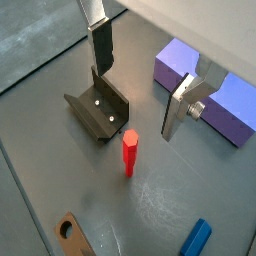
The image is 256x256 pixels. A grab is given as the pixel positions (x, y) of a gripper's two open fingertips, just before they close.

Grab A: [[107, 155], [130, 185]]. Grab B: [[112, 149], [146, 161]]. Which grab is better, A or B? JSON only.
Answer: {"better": "B", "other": "misses"}

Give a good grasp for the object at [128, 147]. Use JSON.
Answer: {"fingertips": [[116, 150], [143, 152]]}

